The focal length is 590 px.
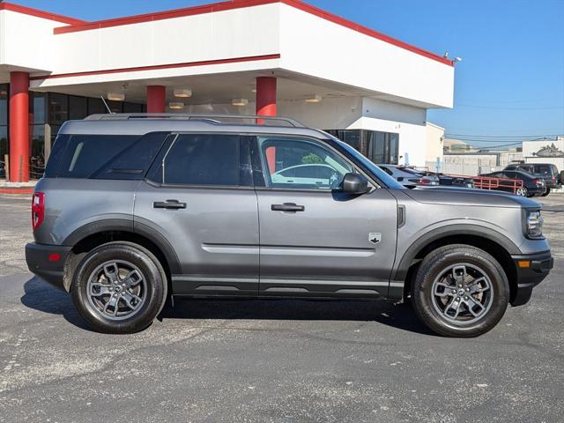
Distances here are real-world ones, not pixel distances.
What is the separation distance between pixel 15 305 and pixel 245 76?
1748 centimetres

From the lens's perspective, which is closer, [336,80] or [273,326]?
[273,326]

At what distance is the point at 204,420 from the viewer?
372 cm

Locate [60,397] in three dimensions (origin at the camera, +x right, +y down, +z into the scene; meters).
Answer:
(-1.54, 1.29, 4.08)

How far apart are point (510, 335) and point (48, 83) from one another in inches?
998

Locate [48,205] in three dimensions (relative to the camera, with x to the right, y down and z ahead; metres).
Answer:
(-2.18, -0.05, 5.50)

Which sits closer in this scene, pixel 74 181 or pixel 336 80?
pixel 74 181

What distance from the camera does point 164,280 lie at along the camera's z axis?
546 centimetres

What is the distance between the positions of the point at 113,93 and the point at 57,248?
84.1 feet

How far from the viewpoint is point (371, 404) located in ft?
13.1

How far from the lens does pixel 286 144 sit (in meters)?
5.65

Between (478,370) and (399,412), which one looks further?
(478,370)

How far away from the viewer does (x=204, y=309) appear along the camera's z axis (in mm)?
6477

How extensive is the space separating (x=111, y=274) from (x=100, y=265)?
0.13 meters

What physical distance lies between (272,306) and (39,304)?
8.63ft

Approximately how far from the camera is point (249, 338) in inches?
214

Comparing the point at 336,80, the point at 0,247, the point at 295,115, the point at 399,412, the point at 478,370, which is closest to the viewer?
the point at 399,412

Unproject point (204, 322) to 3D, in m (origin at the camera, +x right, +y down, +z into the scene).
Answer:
(-0.79, 1.13, 5.95)

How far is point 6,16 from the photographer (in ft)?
80.3

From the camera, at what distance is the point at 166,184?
217 inches

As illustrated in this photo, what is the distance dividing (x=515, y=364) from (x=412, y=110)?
2877cm

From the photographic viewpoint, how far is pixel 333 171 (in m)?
5.54

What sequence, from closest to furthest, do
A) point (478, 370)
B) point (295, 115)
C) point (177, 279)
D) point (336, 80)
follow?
point (478, 370)
point (177, 279)
point (336, 80)
point (295, 115)
